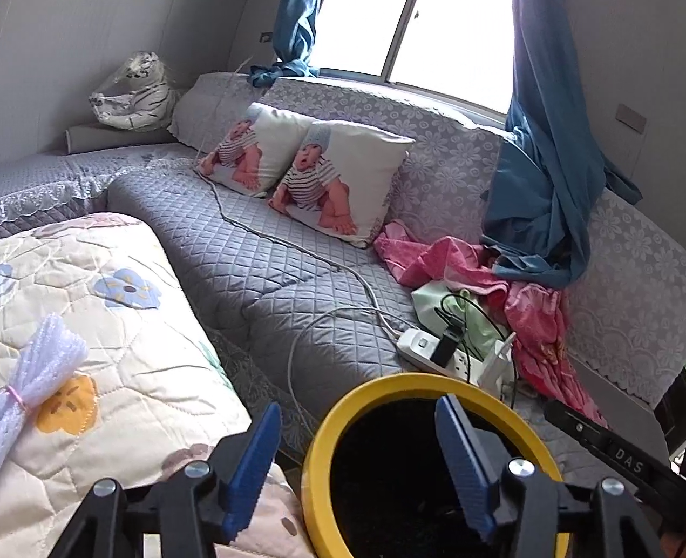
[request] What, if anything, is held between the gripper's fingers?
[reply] The gripper does not appear to be holding anything.
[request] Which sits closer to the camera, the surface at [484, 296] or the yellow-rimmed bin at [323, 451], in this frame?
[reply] yellow-rimmed bin at [323, 451]
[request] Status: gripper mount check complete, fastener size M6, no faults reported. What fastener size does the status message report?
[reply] M6
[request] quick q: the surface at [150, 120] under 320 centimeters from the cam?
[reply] yes
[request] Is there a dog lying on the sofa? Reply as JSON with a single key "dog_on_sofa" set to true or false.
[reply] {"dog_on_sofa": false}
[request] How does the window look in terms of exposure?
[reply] The window is overexposed and looks almost pure white.
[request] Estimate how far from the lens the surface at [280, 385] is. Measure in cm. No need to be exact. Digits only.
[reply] 55
